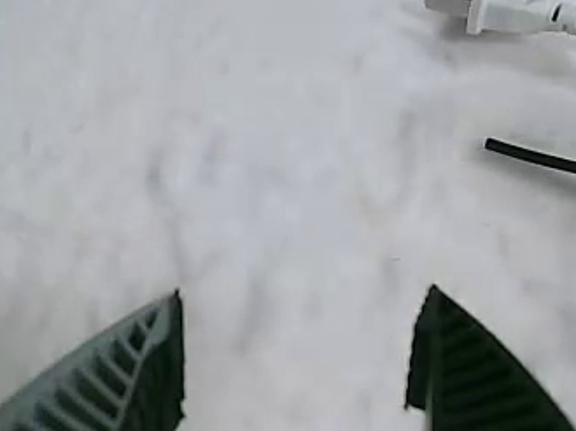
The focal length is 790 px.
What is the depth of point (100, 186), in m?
0.234
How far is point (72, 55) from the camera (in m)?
0.262
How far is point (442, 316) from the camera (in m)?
0.120
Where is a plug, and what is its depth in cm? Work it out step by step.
Location: (503, 6)
Edge pixels: (426, 2), (573, 4)
Apparent size = sqrt((573 - 426)^2 + (4 - 2)^2) = 147 px
Actual size ≈ 4.3 cm
Distance from the camera = focal length * actual size / apparent size = 790 * 4.3 / 147 = 23.1 cm
